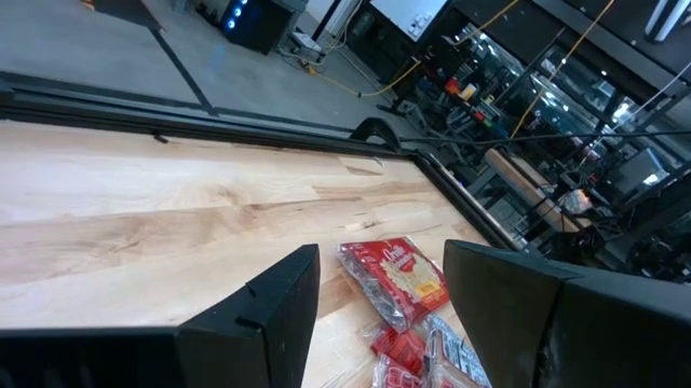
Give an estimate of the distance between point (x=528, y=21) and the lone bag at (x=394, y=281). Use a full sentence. distance from point (x=528, y=21) to the lone bag at (x=394, y=281) is roughly 390.0 centimeters
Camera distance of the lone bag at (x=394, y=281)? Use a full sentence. The lone bag at (x=394, y=281) sits 38.0 centimeters from the camera.
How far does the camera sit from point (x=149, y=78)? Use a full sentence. Point (x=149, y=78) is at a depth of 178.9 centimeters.
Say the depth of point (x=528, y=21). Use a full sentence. Point (x=528, y=21) lies at roughly 337.8 centimeters from the camera.
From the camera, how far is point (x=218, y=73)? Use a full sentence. Point (x=218, y=73) sits 221.7 centimeters from the camera.
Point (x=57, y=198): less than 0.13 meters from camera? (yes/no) no
